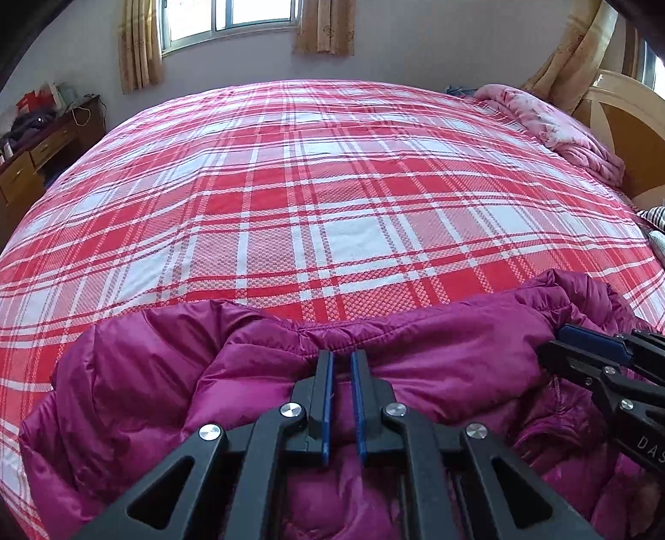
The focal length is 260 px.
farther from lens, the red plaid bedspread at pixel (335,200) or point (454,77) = point (454,77)
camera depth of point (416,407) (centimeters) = 8.8
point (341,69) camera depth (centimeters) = 137.9
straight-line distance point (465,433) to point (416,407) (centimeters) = 3.2
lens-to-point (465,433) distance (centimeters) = 5.8
